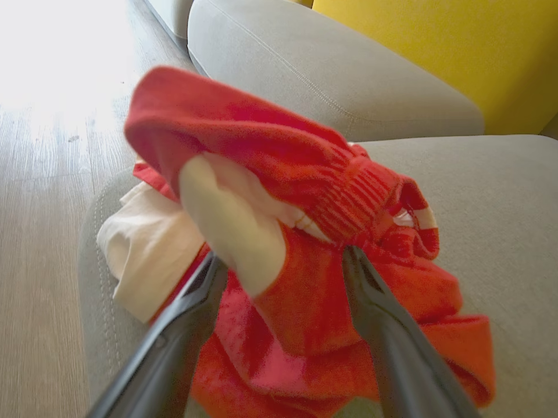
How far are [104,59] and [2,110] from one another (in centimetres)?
57.8

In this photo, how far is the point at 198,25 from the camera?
1.17 metres

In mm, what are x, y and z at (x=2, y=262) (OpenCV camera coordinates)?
(-544, 106, 550)

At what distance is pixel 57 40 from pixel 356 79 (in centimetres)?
161.2

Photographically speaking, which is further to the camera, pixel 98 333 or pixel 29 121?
pixel 29 121

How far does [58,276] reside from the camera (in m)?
0.56

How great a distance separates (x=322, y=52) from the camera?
724mm

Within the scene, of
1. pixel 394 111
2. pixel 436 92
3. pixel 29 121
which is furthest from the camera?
pixel 29 121

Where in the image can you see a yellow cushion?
(462,53)

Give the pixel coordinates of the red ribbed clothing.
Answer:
[306, 302]

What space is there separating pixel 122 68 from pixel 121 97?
0.31 meters

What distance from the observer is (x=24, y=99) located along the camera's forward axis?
38.38 inches

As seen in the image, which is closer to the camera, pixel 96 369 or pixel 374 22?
pixel 96 369

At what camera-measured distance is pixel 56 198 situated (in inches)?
27.21

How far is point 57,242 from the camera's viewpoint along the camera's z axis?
60.6 centimetres

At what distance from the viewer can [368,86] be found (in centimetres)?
59.7

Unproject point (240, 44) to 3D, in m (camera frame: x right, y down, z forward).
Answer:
(-0.115, -0.488, 0.845)

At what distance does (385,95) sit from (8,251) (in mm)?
831

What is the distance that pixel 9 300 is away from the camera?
0.50m
